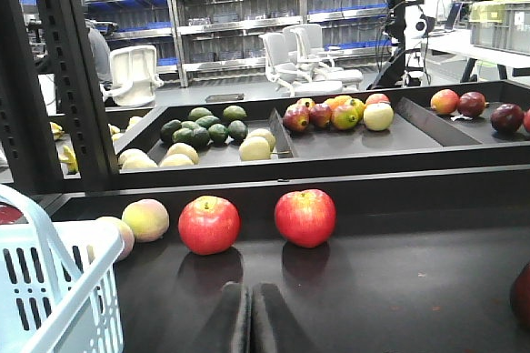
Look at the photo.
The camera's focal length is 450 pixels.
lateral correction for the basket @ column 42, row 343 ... left
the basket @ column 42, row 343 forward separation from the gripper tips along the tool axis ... 16.6 cm
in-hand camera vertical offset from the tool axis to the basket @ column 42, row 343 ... 13.8 cm down
